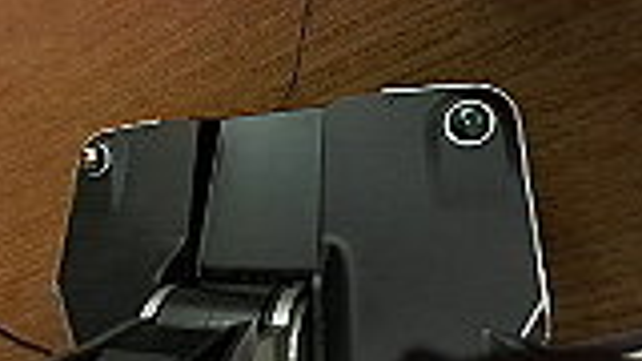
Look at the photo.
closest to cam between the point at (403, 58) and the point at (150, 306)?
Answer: the point at (150, 306)
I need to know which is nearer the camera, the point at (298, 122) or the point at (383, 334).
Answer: the point at (383, 334)
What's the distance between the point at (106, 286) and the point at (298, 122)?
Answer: 0.35 m
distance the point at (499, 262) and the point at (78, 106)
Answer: 1.04 m
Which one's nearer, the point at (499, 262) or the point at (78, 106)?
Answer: the point at (499, 262)
